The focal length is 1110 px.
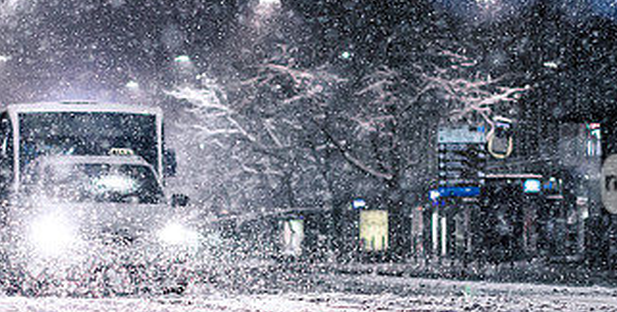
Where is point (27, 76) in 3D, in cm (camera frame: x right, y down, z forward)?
(-966, -274, 3786)

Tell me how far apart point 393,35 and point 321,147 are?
451 centimetres

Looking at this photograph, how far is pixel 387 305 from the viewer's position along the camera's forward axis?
40.1ft

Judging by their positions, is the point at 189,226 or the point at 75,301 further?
the point at 189,226

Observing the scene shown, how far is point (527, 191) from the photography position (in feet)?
115

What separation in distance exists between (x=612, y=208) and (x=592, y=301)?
16.5m

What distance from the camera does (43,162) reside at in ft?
55.4

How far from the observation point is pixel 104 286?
1576 centimetres

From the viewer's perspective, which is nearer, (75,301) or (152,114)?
(75,301)

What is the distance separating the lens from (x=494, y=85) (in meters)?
36.3

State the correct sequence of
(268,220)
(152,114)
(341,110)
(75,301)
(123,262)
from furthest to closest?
(268,220), (341,110), (152,114), (123,262), (75,301)

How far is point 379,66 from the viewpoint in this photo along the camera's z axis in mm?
35408

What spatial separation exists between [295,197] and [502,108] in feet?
29.0

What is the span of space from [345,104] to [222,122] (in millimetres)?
5173

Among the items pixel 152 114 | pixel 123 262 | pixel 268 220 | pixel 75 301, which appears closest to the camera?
pixel 75 301

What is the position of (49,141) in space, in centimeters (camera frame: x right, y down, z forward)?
(-421, -23, 1782)

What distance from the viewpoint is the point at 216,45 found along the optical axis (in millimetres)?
40029

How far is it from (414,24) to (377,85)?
11.4 ft

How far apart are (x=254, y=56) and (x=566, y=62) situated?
11.2m

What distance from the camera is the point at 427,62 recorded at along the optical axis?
115 feet

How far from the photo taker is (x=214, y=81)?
127 feet

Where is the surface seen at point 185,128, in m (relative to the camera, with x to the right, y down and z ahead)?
(-4.54, -1.02, 40.75)

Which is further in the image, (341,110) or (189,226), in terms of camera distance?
(341,110)
